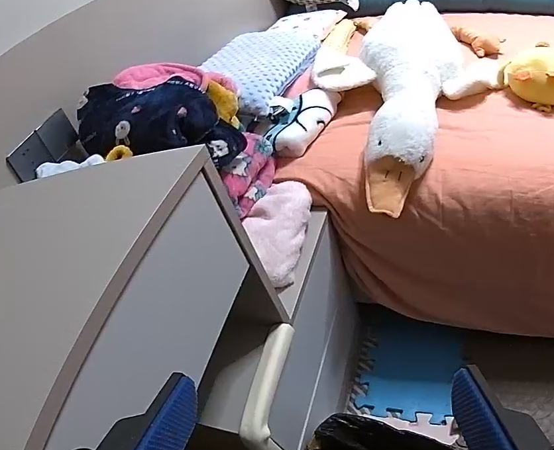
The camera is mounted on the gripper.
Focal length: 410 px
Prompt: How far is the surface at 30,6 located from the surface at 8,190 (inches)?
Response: roughly 16 inches

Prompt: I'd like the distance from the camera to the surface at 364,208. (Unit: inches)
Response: It's 30 inches away.

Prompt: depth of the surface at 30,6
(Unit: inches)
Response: Depth: 25 inches.

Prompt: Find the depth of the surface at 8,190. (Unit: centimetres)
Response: Roughly 61 centimetres from the viewpoint.

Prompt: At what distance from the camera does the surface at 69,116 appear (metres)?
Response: The surface at 69,116 sits about 0.78 metres away.

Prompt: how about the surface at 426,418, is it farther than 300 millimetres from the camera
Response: yep

